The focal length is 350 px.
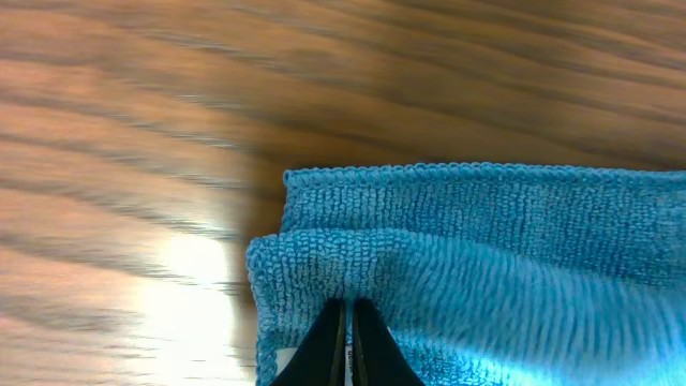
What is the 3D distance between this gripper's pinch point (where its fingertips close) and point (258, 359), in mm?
26

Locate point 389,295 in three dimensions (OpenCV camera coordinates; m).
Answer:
(0.011, 0.027, 0.091)

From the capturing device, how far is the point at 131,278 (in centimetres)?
9.2

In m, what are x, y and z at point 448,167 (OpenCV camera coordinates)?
(0.027, -0.007, 0.091)

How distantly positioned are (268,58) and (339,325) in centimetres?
6.5

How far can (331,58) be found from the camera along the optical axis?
0.285 ft

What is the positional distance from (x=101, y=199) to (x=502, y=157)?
10.6cm

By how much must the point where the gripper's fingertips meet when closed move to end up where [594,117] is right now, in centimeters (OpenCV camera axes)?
(7.0, -5.5, 0.0)

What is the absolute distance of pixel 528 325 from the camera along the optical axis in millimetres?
92

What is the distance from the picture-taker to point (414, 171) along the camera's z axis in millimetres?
90

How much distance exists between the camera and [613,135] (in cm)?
9.7

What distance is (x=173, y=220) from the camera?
0.090 metres

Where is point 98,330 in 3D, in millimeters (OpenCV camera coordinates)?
(-67, 37, 94)

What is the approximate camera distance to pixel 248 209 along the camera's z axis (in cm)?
9.2

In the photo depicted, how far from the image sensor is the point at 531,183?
0.092 meters

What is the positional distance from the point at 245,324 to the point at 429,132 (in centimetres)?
7.3

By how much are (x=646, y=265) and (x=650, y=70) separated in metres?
0.054

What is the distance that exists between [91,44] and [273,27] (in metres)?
0.043

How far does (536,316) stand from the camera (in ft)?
0.302

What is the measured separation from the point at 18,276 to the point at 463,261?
11.6cm

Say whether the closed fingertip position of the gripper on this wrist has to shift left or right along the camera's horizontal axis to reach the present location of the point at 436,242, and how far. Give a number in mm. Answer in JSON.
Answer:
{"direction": "right", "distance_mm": 25}
